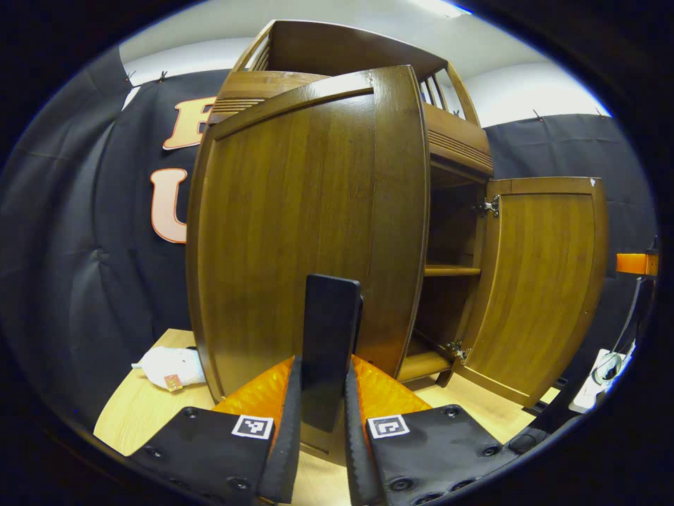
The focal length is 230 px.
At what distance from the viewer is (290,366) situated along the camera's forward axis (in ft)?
0.383

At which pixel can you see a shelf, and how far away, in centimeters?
[451,270], 40.4 centimeters

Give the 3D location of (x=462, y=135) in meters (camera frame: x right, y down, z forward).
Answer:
(0.270, -0.280, 0.359)

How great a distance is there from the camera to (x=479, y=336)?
1.359 ft

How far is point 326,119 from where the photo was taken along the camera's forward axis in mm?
155

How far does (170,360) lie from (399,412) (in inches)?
22.23

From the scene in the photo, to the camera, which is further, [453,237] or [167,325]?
[167,325]

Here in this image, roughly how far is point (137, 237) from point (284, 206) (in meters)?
0.851

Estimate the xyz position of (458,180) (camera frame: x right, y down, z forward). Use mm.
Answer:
(268, -180, 419)

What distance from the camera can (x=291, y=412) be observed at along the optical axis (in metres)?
0.070

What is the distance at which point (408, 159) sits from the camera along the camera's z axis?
11.9 centimetres

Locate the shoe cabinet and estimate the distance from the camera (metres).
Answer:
(455, 152), 0.353 metres

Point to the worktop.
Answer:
[132, 414]

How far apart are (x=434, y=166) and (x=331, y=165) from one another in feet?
0.979

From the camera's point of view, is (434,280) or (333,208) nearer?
(333,208)

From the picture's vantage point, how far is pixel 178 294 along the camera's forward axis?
69.2 cm

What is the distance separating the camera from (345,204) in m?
0.151

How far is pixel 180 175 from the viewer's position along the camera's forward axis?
0.631 metres

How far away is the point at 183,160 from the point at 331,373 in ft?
2.952

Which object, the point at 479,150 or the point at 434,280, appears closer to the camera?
the point at 479,150
